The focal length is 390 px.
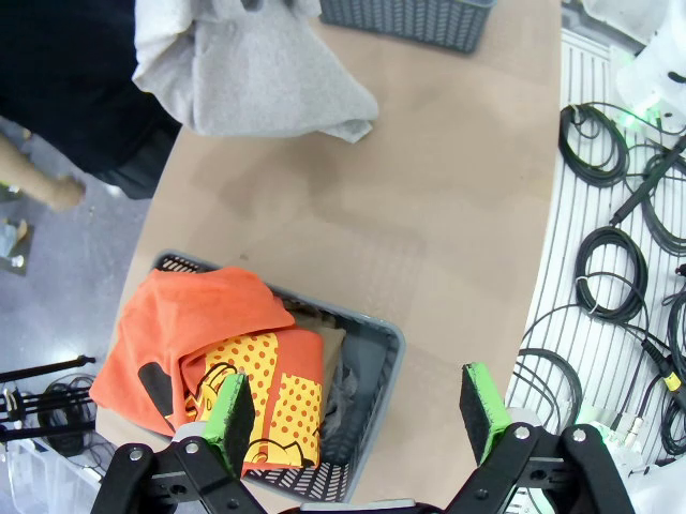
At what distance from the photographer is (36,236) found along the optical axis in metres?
1.589

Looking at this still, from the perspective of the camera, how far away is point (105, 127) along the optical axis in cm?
57.6

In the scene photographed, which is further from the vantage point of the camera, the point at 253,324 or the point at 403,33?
the point at 403,33

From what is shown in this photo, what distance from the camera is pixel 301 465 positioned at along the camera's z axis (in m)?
0.342

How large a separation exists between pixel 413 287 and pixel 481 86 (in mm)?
340

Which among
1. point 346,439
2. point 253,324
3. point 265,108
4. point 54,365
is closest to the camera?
point 253,324

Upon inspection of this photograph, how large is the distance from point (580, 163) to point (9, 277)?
2.527 meters

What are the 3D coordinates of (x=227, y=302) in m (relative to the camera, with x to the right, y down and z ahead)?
(-0.099, 0.037, 0.322)

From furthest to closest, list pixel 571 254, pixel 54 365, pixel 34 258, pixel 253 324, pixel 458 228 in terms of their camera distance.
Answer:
pixel 34 258
pixel 54 365
pixel 571 254
pixel 458 228
pixel 253 324

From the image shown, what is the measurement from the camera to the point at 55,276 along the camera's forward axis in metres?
1.540

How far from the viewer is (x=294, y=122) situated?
0.399m

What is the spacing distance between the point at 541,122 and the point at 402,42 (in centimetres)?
26.3

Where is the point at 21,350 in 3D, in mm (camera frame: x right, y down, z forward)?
(-1716, 491, 1517)

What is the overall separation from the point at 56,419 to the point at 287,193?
6.051ft

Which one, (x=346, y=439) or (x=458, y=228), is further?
(x=458, y=228)

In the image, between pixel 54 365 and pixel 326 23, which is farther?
pixel 54 365

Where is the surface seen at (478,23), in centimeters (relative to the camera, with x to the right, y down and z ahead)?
(19.8, -34.6, 47.2)

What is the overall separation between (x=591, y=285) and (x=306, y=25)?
639mm

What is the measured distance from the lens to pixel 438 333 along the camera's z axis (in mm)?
501

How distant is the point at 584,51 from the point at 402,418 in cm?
87.2

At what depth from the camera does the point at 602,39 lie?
5.133ft

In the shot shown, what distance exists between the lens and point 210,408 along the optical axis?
278mm

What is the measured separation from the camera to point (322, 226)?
0.538 metres
